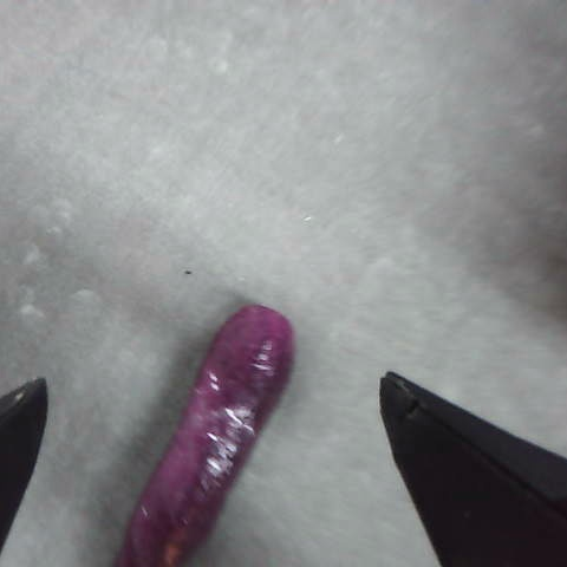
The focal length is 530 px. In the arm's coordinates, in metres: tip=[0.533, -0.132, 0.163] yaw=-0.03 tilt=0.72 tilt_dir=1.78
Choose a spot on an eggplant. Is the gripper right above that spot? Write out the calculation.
Eggplant: at (219, 449)
Going straight down, the gripper lands at: (275, 431)
Gap right in the image ≈ -0.022 m
Gap up in the image ≈ -0.010 m
Image right, in the arm's axes = (cos(yaw), sin(yaw)) = (cos(-0.03), sin(-0.03)) = (1.000, -0.030)
Image up, in the arm's axes = (-sin(yaw), cos(yaw)) = (0.030, 1.000)
Move = gap right · image right + gap up · image up = -0.022 · (1.000, -0.030) + (-0.010) · (0.030, 1.000) = (-0.022, -0.009) m
Goal = tip + move = (0.533, -0.132) + (-0.022, -0.009) = (0.511, -0.141) m
Distance to move = √((-0.022)² + (-0.009)²) = 0.024 m
Lined up (within 0.02 m)? 0.024 ≥ 0.02, so no
